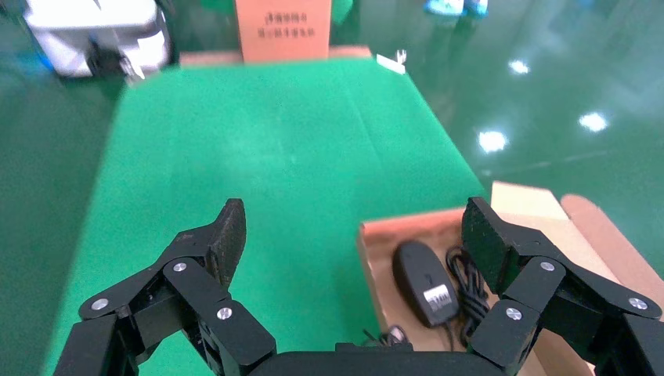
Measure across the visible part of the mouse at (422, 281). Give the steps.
Physical span: about 10.3 cm
Endpoints: (401, 243), (447, 324)
Span in the image = sqrt((447 - 401)^2 + (324 - 243)^2) = 93 px
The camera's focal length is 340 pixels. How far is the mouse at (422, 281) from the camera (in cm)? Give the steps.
Distance from the camera = focal length * physical span / span in the image = 340 * 10.3 / 93 = 37.7 cm
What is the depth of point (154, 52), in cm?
183.5
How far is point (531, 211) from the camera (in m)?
0.507
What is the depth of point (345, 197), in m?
0.534
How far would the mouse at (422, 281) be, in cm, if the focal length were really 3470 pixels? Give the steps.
Distance from the camera = focal length * physical span / span in the image = 3470 * 10.3 / 93 = 384.3 cm
